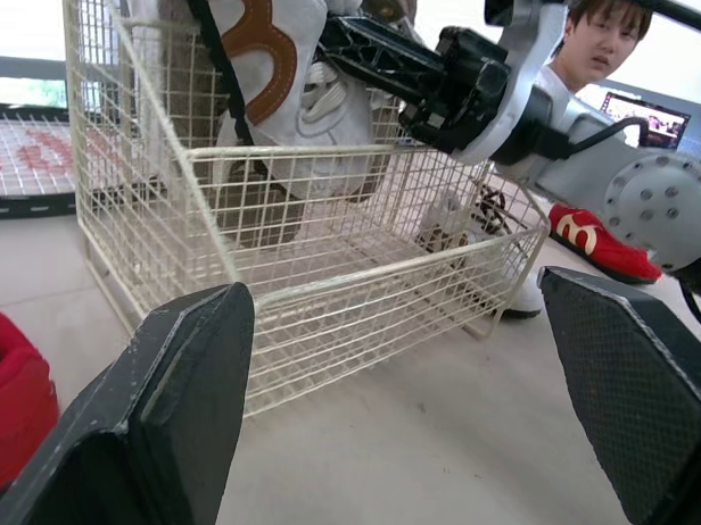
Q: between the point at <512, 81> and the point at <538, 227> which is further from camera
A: Between the point at <538, 227> and the point at <512, 81>, the one that lies farther from the camera is the point at <538, 227>.
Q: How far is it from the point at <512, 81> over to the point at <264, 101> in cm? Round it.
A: The point at <512, 81> and the point at <264, 101> sit about 13 centimeters from each other.
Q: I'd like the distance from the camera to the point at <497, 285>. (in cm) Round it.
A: Measured from the camera, the point at <497, 285> is 37 centimeters away.
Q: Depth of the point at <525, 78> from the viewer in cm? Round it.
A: Relative to the camera, the point at <525, 78> sits at a depth of 23 centimeters.
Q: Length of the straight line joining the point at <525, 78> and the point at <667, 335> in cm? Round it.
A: Straight-line distance, the point at <525, 78> to the point at <667, 335>: 20 centimeters.
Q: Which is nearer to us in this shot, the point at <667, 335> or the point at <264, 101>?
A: Of the point at <667, 335> and the point at <264, 101>, the camera is closer to the point at <667, 335>.
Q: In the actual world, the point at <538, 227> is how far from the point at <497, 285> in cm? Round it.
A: In the real scene, the point at <538, 227> and the point at <497, 285> are separated by 7 centimeters, point to point.
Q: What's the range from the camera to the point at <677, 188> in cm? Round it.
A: The z-distance from the camera to the point at <677, 188> is 24 centimeters.
